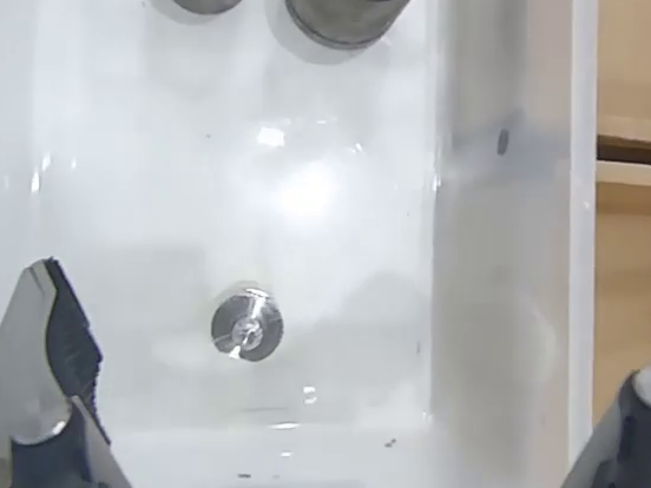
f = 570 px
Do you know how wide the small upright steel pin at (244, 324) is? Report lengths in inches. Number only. 1.0
